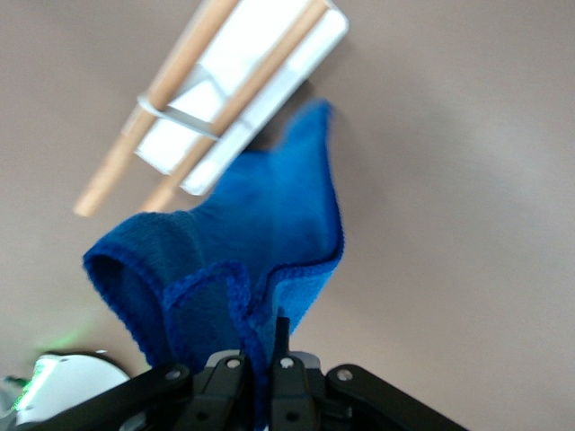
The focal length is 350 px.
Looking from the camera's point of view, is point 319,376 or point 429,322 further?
point 429,322

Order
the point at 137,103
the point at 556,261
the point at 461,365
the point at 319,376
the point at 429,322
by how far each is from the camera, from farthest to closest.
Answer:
the point at 461,365 > the point at 429,322 > the point at 556,261 > the point at 137,103 > the point at 319,376

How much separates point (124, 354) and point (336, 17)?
58.5 centimetres

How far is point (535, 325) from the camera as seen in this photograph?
490 mm

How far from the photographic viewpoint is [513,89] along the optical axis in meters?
0.334

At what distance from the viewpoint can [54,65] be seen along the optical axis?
348 mm

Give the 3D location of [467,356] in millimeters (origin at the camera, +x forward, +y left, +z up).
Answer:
(532, -273, -212)

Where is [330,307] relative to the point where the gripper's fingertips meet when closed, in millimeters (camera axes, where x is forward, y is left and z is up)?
(332, -67, -63)

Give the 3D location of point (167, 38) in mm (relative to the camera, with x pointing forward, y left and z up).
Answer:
(328, 117, 172)

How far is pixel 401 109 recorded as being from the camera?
0.350 meters

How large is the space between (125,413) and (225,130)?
21.3 cm

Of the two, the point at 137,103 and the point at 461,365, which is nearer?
the point at 137,103

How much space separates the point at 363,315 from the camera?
19.70 inches

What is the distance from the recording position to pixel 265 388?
13.0 centimetres

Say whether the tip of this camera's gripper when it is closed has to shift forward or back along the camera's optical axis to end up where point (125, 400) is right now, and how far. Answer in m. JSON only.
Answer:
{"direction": "back", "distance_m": 0.065}

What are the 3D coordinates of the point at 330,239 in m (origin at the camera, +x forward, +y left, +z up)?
(0.237, -0.027, -0.014)

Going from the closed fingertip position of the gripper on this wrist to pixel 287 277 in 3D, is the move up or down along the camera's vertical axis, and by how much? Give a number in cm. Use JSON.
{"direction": "up", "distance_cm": 3.1}

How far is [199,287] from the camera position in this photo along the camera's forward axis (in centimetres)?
16.3

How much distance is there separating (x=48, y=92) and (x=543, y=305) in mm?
659

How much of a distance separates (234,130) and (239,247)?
0.182 m

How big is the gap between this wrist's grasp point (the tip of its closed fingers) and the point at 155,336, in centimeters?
5.7

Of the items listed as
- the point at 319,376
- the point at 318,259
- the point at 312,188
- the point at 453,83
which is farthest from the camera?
the point at 453,83

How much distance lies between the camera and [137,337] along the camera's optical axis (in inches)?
7.00

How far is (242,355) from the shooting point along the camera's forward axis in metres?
0.127

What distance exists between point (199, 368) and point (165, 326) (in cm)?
3.1

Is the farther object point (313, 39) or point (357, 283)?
point (357, 283)

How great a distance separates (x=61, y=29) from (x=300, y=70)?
232 millimetres
